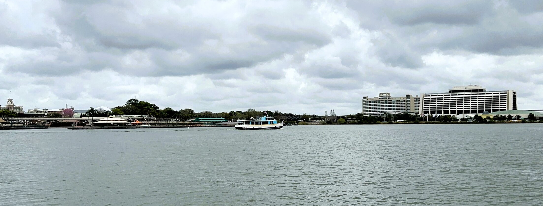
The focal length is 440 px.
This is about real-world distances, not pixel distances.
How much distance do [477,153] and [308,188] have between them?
32.3 m

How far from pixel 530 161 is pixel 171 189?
33.2m

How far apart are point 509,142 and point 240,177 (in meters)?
56.3

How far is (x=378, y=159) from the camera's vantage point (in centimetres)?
4411

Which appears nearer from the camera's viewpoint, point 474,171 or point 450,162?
point 474,171

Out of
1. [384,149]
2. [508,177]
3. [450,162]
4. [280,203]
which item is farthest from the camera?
[384,149]

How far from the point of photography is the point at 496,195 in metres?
24.2

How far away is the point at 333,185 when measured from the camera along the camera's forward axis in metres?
27.7

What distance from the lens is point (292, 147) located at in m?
63.1

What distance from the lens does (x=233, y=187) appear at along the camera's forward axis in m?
27.2

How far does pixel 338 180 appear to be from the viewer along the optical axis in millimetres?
29829

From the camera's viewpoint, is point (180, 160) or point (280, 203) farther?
point (180, 160)

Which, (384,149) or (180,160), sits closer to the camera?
(180,160)

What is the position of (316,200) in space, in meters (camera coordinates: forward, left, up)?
(22.90, -2.32, -5.05)

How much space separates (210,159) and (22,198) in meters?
21.6

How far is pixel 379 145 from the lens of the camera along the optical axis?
66457mm

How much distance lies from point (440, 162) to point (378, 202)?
68.3 ft

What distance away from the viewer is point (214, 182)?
29.2 m

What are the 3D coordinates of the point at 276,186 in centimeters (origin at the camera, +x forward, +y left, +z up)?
(2743, -33, -520)

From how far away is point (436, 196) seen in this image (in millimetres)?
24031

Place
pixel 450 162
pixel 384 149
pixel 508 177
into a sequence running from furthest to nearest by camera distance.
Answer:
pixel 384 149
pixel 450 162
pixel 508 177

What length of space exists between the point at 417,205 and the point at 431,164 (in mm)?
18659

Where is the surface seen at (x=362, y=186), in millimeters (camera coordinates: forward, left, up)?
(27285, -5571, -5154)
